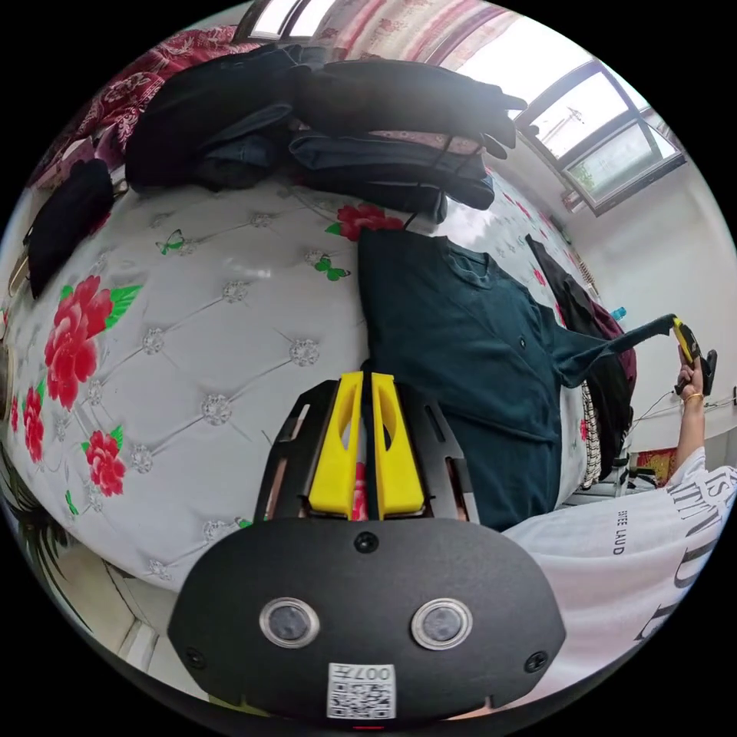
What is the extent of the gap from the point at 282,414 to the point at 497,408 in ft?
0.936

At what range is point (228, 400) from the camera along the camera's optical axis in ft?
0.609

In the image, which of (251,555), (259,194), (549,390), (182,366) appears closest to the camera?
(251,555)

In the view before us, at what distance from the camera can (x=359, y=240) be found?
268 millimetres

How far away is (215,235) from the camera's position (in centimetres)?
20.8

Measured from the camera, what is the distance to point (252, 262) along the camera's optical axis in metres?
0.222

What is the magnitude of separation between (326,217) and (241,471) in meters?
0.355

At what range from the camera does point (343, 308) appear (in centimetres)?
25.1

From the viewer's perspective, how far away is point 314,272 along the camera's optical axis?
249mm

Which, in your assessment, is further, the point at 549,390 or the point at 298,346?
the point at 549,390

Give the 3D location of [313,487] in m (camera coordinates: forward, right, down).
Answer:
(0.065, -0.019, 0.037)

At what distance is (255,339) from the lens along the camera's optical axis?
8.16 inches

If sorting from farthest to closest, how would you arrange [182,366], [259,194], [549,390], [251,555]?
1. [549,390]
2. [259,194]
3. [182,366]
4. [251,555]

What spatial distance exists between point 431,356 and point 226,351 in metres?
0.234

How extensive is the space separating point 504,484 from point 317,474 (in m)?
0.331

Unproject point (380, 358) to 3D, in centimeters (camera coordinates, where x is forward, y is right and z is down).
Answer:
(23.0, 1.0, -1.9)

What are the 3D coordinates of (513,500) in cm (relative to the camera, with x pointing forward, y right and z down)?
(26.8, 22.7, 20.0)

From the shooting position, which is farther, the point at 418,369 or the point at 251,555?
the point at 418,369

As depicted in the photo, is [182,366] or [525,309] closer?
[182,366]

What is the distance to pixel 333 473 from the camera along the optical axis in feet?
0.229

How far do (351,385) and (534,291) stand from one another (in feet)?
2.107

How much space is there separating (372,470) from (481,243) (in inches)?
21.08

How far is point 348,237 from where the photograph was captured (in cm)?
28.1
